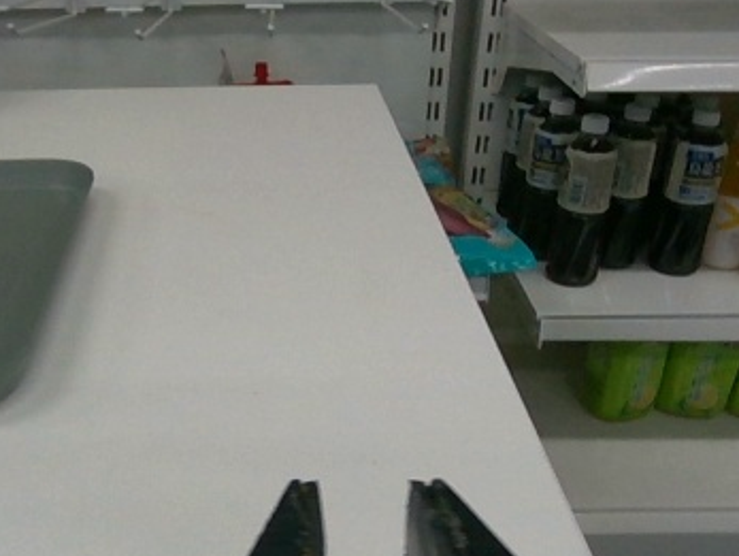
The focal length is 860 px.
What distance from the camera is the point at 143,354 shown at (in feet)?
1.235

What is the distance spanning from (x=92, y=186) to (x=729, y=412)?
110.2 centimetres

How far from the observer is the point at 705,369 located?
1280mm

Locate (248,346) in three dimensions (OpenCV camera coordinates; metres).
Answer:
(-0.056, 0.031, 0.389)

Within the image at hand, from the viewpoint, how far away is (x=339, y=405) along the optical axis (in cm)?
35.3

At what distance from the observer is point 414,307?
0.429 meters

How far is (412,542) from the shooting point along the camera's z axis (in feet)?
0.324

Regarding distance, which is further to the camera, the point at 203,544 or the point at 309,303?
the point at 309,303

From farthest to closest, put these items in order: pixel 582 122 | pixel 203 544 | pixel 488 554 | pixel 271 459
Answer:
pixel 582 122 → pixel 271 459 → pixel 203 544 → pixel 488 554

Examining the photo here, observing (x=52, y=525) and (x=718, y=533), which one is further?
(x=718, y=533)

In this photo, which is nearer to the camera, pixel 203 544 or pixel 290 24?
pixel 203 544

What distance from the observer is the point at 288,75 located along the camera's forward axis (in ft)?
4.054

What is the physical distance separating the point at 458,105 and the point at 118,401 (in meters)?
1.029

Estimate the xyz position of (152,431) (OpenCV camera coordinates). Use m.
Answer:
(-0.086, 0.061, 0.330)

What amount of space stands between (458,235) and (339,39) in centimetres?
38.2

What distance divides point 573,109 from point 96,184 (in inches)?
28.73

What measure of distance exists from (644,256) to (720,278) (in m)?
0.097

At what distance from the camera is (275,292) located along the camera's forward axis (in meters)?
0.435

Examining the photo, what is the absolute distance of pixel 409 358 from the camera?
38.8 cm

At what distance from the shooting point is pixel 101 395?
1.141 feet

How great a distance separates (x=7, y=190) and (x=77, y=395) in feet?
0.738

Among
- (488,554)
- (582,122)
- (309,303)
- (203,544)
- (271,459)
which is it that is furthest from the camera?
(582,122)

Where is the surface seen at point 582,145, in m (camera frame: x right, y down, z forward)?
(0.252, -0.158, 1.063)
